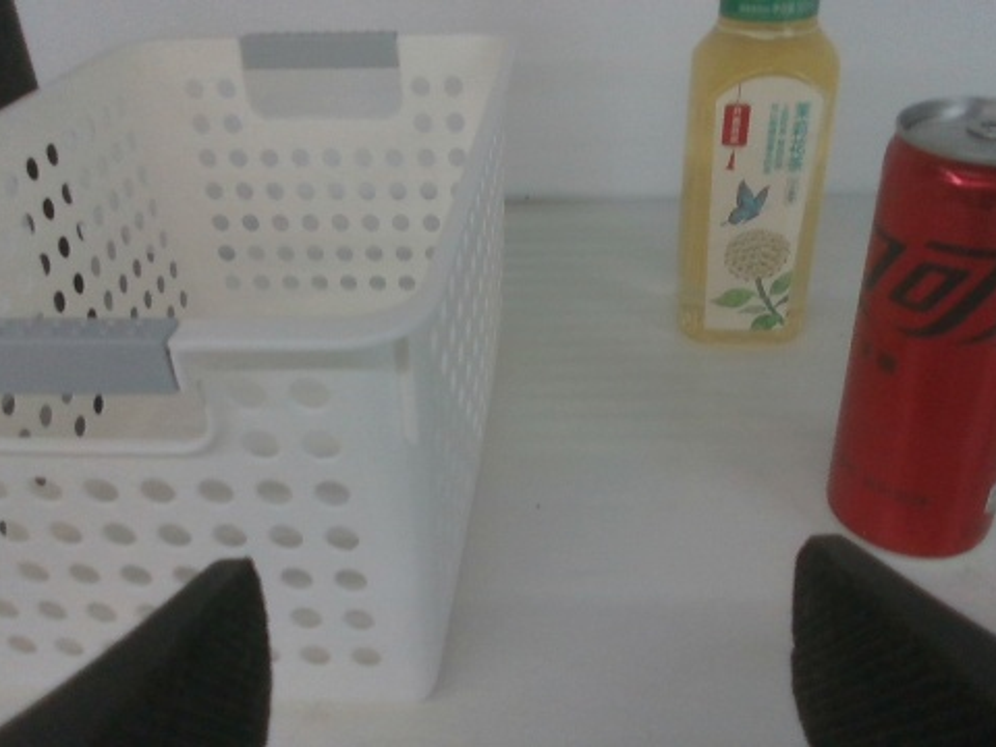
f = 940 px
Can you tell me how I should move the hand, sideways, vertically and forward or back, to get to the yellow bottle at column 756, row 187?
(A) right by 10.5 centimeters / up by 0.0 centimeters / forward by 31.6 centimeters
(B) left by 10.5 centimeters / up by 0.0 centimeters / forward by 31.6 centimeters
A
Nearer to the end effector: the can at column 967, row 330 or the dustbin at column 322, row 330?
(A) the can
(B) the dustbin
B
